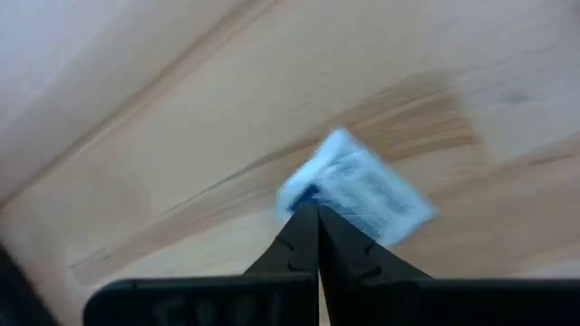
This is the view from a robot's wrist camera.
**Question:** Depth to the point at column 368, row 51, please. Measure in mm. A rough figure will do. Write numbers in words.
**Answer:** One hundred seven millimetres

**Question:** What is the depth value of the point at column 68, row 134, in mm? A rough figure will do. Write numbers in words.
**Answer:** One hundred sixty millimetres

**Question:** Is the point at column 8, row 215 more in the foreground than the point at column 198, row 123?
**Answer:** No

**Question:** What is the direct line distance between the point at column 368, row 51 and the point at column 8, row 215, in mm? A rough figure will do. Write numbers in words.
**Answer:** Two hundred forty-eight millimetres

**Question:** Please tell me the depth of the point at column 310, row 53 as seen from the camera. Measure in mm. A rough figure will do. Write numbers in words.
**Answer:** One hundred thirteen millimetres

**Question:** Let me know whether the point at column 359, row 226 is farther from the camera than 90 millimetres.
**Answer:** Yes

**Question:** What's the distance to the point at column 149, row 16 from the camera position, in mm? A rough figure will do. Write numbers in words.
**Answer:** One hundred twenty-seven millimetres

